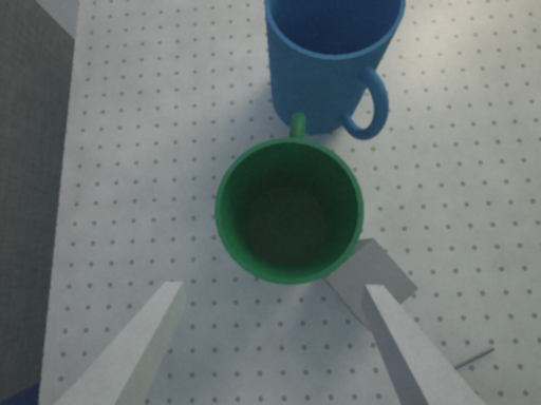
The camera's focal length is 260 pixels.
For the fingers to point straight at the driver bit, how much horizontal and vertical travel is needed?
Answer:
6.6 in right; 5.3 in down
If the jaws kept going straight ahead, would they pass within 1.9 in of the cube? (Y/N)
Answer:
N
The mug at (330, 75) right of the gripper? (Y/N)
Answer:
Y
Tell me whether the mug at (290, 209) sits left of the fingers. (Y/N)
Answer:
N
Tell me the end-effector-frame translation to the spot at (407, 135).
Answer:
5.2 in right; 1.5 in up; 7.6 in forward
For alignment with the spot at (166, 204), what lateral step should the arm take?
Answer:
4.2 in left
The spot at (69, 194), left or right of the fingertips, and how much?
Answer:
8.2 in left
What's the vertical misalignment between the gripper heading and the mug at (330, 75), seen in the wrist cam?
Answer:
3.3 in up
